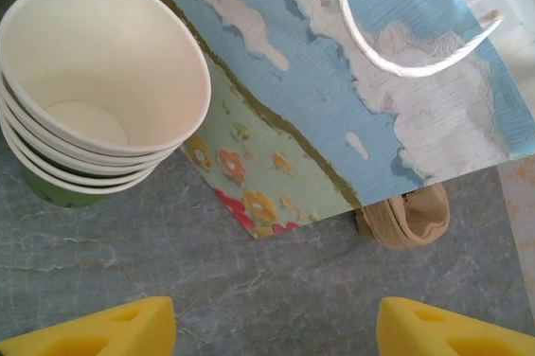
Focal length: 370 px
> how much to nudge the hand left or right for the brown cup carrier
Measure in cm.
16.9 cm to the right
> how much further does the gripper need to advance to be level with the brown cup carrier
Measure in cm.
29.8 cm
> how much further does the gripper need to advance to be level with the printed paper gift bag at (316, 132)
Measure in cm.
16.6 cm
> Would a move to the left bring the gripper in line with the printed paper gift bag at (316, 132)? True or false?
false
